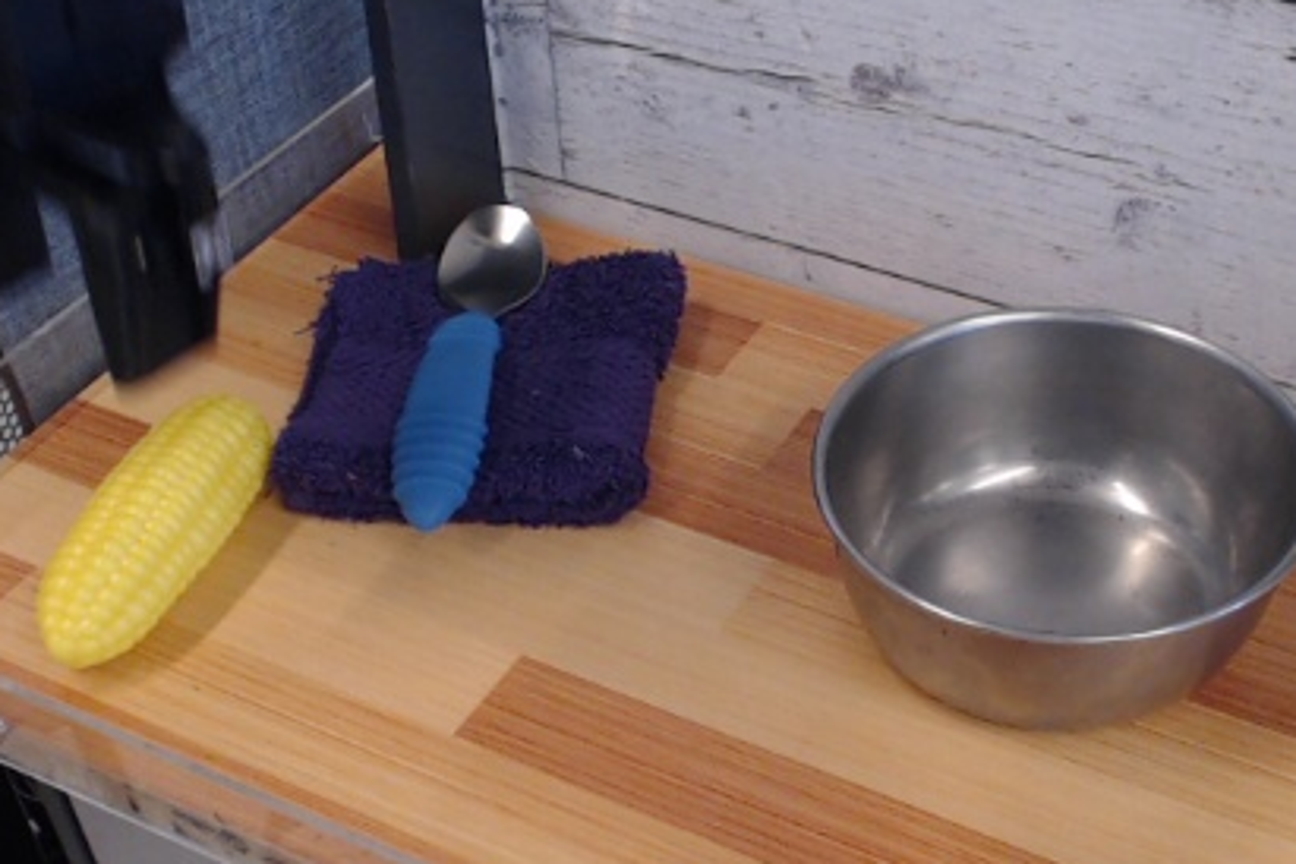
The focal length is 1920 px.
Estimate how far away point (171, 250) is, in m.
0.405
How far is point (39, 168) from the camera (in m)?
0.417
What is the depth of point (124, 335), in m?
0.419
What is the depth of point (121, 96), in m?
0.405
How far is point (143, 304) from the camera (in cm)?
41.2
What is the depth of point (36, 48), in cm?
39.2
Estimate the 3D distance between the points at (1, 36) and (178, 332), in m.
0.076
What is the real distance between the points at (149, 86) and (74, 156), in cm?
2.7
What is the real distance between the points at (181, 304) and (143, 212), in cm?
3.7
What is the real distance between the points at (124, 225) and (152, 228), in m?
0.008
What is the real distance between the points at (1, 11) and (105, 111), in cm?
2.8
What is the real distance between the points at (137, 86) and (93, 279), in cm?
4.2
